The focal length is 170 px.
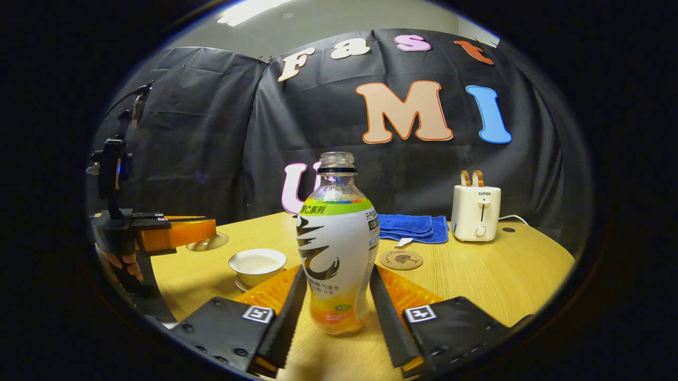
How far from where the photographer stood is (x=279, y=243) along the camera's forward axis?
0.463m

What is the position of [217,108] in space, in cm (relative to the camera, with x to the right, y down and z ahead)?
(-82.8, -66.2, 76.9)

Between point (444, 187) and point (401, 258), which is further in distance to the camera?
point (444, 187)

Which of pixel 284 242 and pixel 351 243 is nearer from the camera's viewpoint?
pixel 351 243

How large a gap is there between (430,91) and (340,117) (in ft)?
1.353

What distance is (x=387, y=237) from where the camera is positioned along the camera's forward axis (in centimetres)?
44.3

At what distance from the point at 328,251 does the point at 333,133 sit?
2.364ft

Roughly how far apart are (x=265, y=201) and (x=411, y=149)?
0.814 m

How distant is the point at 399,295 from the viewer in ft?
0.285

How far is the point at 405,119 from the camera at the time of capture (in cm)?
54.7

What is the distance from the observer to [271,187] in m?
0.898

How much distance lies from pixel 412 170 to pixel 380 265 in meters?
0.429

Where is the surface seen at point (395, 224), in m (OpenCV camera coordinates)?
(0.171, 0.104, 0.499)

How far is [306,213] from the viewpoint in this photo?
0.328 feet

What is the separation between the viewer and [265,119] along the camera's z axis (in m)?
0.850

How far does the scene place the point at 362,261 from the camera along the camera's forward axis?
0.101 meters

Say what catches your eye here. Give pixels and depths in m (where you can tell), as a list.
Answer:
- folded blue towel (410,227): 0.462 m
- wooden table (503,275)
- uncapped water bottle (336,248)
- lid (207,243): 0.160 m
- open white teacup (257,263)
- round coaster (401,259): 0.311 m

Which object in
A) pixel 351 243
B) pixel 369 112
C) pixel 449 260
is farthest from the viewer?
pixel 369 112
